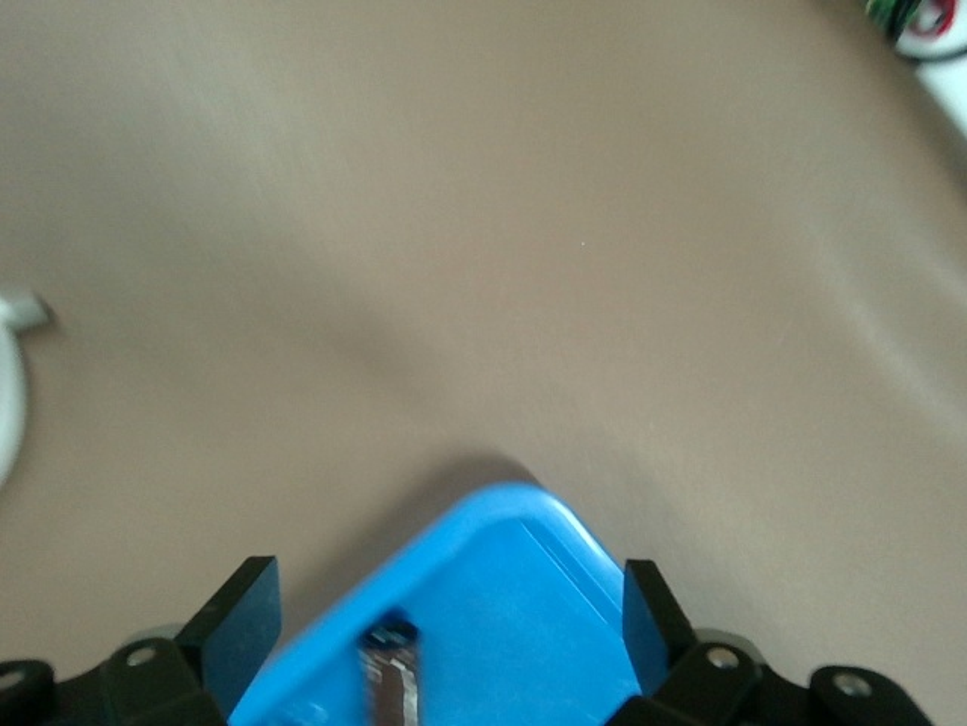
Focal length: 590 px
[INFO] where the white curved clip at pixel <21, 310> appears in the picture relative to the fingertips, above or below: Above.
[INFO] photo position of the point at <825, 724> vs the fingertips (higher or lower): Lower.
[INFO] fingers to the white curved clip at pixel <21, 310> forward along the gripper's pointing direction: 9.6 centimeters.
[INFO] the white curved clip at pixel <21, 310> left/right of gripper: Left.
